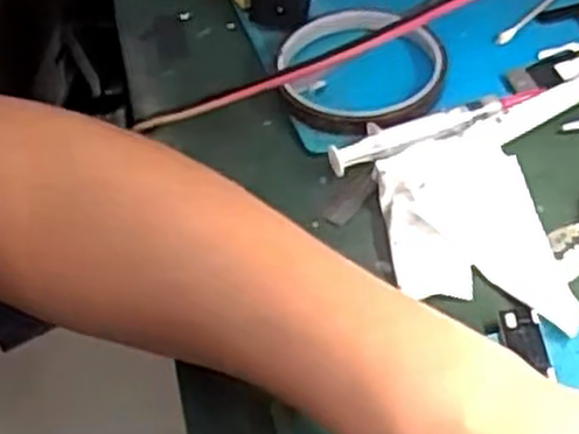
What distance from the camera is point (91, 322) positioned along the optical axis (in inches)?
12.63

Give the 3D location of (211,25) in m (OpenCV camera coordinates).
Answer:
(-0.041, -0.104, 0.494)

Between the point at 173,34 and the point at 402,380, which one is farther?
the point at 173,34

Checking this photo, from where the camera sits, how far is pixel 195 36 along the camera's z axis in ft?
1.623

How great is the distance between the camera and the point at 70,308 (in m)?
0.316

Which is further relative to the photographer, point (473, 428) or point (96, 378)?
point (96, 378)

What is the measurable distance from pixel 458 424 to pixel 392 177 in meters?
0.164

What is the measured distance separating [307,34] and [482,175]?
12.8 cm

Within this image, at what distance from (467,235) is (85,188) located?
0.543 feet

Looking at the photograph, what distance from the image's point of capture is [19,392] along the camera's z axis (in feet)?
4.027

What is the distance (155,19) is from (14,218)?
8.63 inches

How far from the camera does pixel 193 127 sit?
43.4 cm

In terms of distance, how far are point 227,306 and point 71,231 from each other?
60 mm

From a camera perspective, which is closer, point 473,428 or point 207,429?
point 473,428

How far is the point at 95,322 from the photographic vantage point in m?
0.320

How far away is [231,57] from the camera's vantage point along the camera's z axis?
485mm

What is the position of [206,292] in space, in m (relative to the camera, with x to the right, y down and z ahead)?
(-0.025, 0.023, 0.284)

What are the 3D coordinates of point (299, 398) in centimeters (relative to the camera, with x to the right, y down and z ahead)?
(0.3, 5.5, 27.9)

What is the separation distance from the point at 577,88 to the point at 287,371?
238 mm

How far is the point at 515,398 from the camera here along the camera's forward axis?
0.259 metres

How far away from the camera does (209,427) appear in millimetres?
335

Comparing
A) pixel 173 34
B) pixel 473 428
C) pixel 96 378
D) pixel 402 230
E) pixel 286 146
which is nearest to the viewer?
pixel 473 428

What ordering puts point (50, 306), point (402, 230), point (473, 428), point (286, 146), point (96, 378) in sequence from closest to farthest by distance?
point (473, 428)
point (50, 306)
point (402, 230)
point (286, 146)
point (96, 378)
